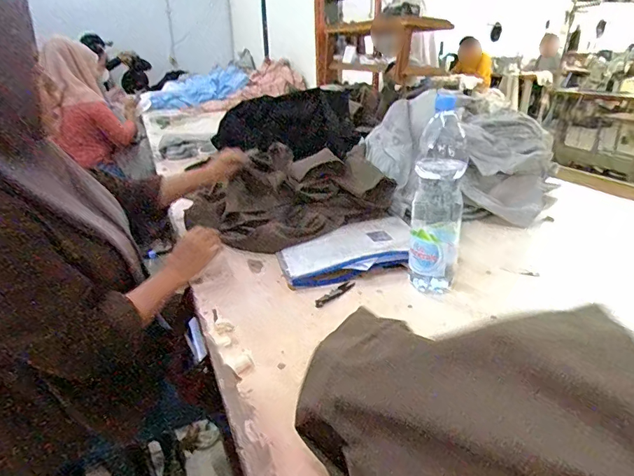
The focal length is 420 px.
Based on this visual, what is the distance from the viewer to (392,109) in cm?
117.4

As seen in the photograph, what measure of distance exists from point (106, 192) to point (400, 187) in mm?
691

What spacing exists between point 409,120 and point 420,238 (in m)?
0.513

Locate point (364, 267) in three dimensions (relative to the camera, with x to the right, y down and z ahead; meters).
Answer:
(0.093, 0.056, 0.815)

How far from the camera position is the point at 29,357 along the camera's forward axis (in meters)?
0.913

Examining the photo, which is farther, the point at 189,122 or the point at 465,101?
the point at 189,122

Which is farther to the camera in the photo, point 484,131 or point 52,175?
point 484,131

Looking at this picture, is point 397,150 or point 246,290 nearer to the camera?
point 246,290

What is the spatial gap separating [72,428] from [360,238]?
857 millimetres

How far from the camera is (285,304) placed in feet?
2.508

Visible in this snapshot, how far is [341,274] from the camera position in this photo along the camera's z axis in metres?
0.816

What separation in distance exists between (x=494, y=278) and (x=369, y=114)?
3.608 feet

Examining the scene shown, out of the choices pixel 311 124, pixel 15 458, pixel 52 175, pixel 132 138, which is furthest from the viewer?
pixel 132 138

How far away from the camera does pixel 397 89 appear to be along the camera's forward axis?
1.689 metres

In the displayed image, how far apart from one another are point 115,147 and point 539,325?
2468mm

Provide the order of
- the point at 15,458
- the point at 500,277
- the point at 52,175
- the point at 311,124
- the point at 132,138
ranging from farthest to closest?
1. the point at 132,138
2. the point at 311,124
3. the point at 15,458
4. the point at 500,277
5. the point at 52,175

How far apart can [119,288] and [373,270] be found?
0.479 m

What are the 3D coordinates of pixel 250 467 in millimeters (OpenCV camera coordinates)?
(-74, 252, 465)

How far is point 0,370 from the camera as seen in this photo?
92.7 cm

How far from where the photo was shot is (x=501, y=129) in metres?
1.091

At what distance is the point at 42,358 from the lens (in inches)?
36.21

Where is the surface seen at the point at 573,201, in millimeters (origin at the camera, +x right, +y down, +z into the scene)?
(718, -101, 1183)

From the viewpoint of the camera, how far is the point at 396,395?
324 mm
